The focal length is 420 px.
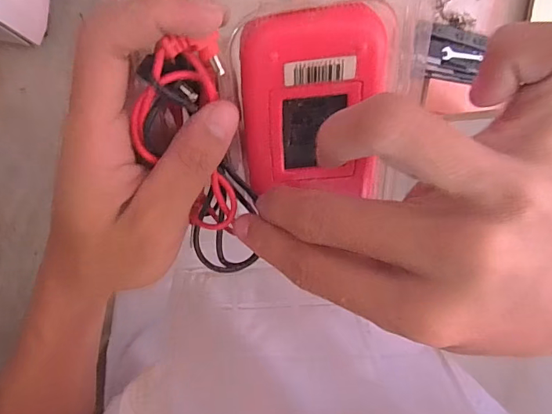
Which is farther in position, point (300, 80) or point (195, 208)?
point (195, 208)

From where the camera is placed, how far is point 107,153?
0.527 ft

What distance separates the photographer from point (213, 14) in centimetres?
14.7

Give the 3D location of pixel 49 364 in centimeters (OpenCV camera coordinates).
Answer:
(-12.9, 9.0, 22.2)

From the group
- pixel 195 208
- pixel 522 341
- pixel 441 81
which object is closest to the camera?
pixel 522 341

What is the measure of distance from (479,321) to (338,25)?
4.76 inches

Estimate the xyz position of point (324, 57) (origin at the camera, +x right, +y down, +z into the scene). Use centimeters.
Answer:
(1.9, -6.3, 17.9)

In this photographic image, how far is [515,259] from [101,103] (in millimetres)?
149

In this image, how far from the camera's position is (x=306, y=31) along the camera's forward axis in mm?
172

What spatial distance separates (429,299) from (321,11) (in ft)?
0.38

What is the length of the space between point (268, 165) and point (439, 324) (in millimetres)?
106

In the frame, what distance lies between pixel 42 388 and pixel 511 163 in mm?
256

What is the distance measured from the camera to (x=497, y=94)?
0.13m

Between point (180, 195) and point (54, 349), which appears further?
point (54, 349)

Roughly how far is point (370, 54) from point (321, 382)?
0.610ft

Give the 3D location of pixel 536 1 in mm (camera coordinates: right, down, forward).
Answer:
(864, -697, 1530)

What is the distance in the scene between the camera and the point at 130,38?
0.14 meters

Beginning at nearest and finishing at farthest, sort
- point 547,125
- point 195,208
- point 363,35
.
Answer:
point 547,125 < point 363,35 < point 195,208

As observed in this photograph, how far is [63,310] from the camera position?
213 mm

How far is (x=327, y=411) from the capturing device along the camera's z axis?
9.45 inches

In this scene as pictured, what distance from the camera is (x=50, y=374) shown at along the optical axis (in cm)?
22.5

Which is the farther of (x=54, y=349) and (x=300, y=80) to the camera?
(x=54, y=349)

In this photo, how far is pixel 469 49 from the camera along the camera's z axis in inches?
57.48
